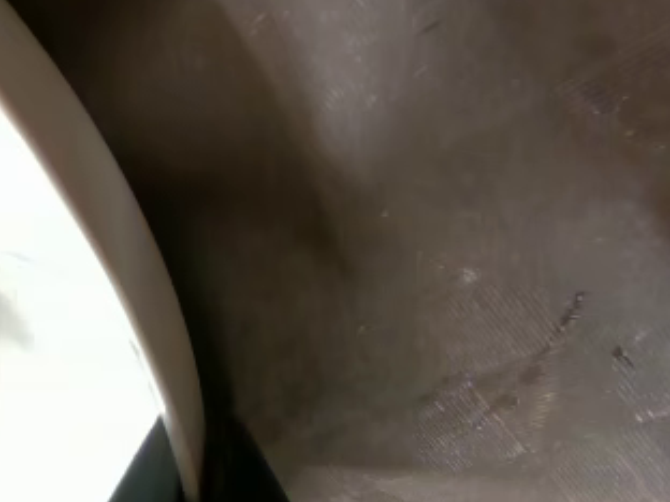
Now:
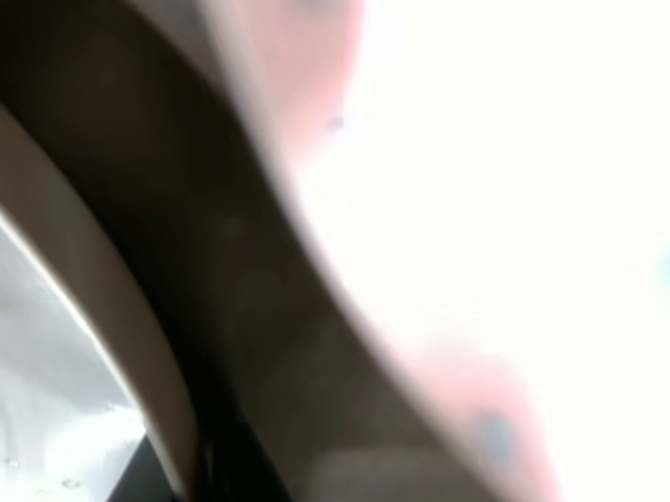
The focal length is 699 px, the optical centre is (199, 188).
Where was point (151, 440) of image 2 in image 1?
on the gripper
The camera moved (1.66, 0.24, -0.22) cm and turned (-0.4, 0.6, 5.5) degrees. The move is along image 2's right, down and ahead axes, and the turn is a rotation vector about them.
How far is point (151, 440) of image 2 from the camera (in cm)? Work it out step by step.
Match in image 1: it moves with the camera, so can't triangulate
Estimated depth ≈ 8.0 cm
